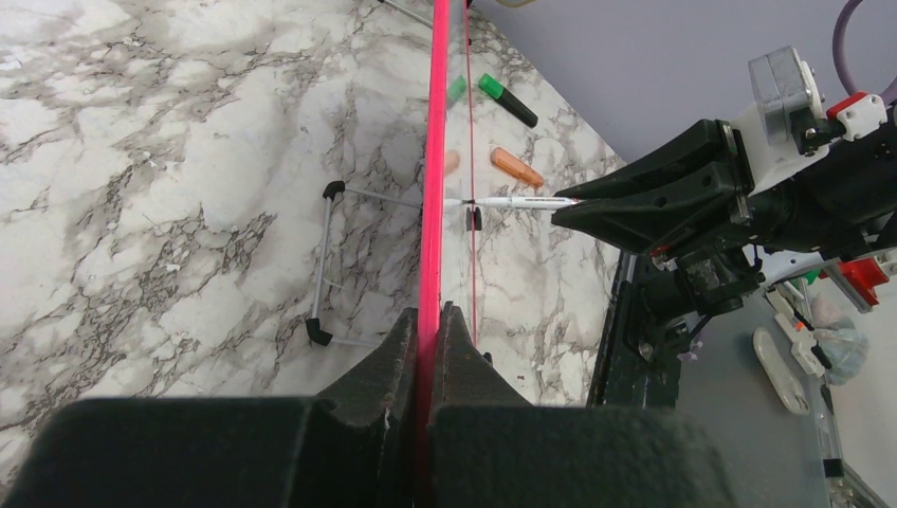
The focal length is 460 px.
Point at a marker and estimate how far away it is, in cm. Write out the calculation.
Pixel: (490, 85)
Endpoints: (481, 78), (536, 123)
Size in pixels = sqrt((536 - 481)**2 + (123 - 78)**2) = 71 px
Real size ~ 10.5 cm
Distance from the camera = focal length * real size / size in pixels = 460 * 10.5 / 71 = 68.0 cm
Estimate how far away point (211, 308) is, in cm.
32.7
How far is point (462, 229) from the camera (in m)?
0.509
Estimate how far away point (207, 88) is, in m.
0.395
